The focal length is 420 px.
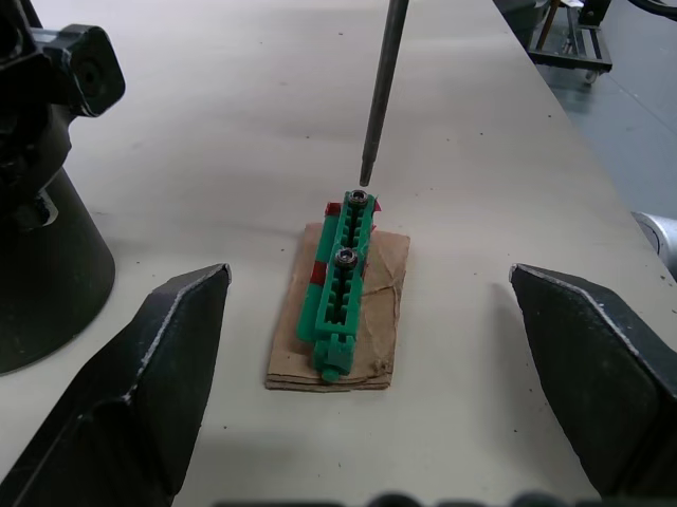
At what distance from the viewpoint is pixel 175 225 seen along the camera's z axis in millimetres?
126

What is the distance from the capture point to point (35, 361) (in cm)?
9.5

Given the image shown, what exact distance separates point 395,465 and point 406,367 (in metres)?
0.021

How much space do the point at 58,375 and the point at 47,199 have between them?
0.040 m

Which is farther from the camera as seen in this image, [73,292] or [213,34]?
[213,34]

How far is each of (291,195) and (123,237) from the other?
5.1 centimetres

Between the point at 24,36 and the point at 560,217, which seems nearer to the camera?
the point at 24,36

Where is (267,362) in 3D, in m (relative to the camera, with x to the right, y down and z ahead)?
(-0.016, 0.026, 0.095)

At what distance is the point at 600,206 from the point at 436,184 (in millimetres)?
52

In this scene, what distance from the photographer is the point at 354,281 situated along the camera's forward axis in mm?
92

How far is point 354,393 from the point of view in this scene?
9.0 cm

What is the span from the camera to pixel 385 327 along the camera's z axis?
99mm

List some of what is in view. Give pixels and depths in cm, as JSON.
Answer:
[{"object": "small tan-and-green block", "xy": [341, 301], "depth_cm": 9.4}]

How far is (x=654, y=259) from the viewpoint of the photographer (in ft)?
0.391

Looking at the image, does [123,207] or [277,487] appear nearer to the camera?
[277,487]

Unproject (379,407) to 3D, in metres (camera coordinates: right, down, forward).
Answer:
(0.009, 0.033, 0.088)

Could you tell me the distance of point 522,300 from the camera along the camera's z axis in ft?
0.322

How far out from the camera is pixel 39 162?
7.5 cm
